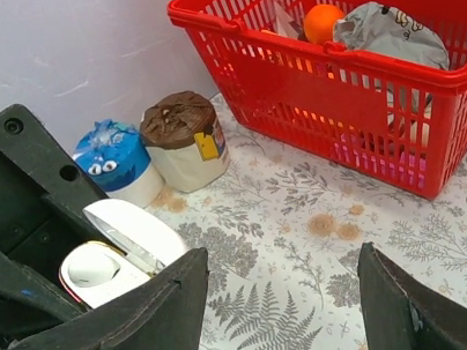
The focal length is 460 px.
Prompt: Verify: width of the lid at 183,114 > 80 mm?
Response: Yes.

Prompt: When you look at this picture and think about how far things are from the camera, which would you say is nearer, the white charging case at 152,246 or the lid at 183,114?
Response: Should be the white charging case.

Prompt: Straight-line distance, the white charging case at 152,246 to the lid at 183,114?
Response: Looks like 53.8 cm.

